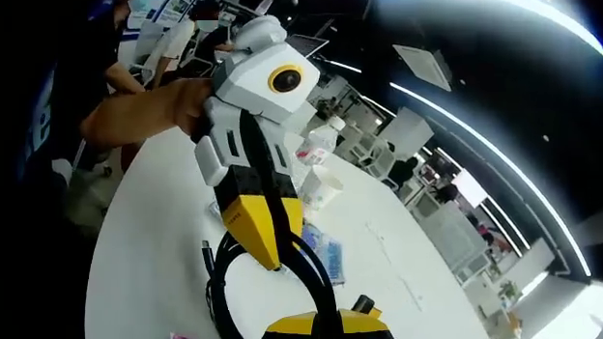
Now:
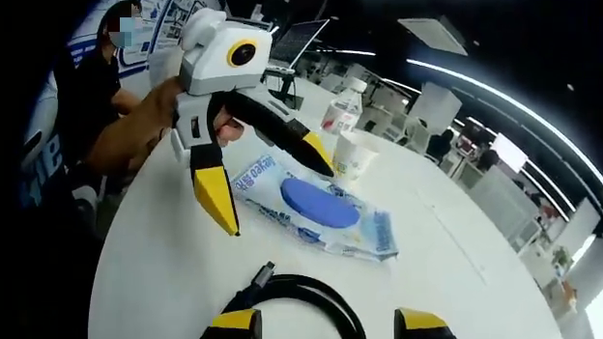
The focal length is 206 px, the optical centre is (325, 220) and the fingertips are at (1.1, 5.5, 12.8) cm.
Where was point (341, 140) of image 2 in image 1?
[311, 173]
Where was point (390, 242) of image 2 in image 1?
[339, 272]
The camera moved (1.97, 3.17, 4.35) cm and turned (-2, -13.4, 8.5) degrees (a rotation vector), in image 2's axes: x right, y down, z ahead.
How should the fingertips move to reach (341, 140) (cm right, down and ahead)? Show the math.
Same point in image 1: (311, 173)
Lens distortion: too large to triangulate
Estimated depth ≈ 29.8 cm
Right of the camera ≈ 2.4 cm
Down from the camera ≈ -12.3 cm
From the fingertips = (right, down, depth) - fingertips = (2.4, -12.3, 29.8) - (1.1, 5.5, 12.8) = (1.3, -17.8, 17.0) cm
Between the fingers? no
